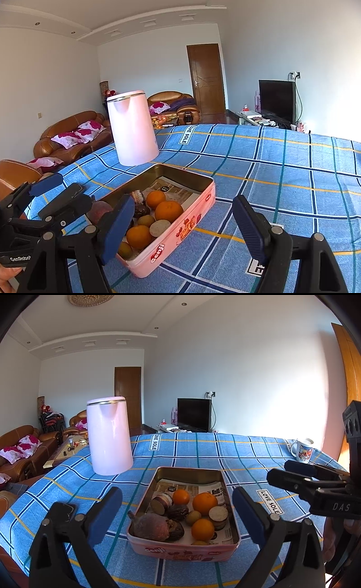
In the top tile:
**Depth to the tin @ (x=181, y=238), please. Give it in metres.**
About 0.204 metres.

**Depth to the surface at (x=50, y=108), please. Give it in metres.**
About 2.300 metres.

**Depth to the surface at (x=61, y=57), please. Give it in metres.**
About 2.403 metres.

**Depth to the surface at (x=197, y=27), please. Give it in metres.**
About 3.522 metres.

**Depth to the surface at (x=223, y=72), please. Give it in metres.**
About 4.064 metres.

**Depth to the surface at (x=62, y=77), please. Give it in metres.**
About 2.551 metres.

